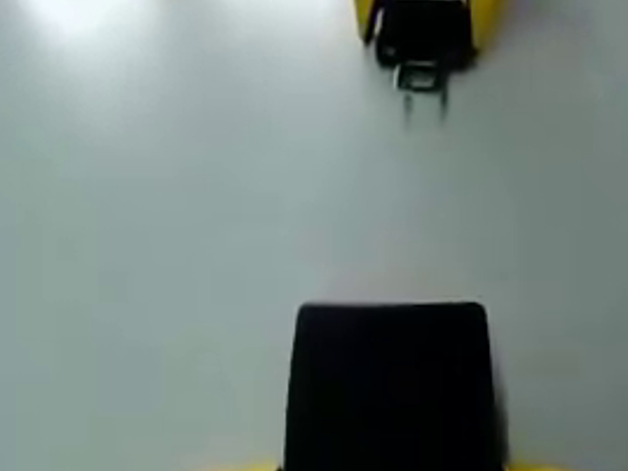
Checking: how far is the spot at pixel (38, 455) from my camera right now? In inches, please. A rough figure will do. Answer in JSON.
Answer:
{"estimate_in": 5}
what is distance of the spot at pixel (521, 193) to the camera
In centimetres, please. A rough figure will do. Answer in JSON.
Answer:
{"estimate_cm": 18}
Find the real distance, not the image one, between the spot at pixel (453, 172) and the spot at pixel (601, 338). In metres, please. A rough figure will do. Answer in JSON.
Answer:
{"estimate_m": 0.09}
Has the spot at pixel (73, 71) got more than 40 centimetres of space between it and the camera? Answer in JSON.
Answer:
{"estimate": false}
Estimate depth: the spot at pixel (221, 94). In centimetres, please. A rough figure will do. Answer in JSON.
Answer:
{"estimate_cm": 25}
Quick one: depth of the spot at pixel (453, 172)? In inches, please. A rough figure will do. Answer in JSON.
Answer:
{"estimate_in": 7}
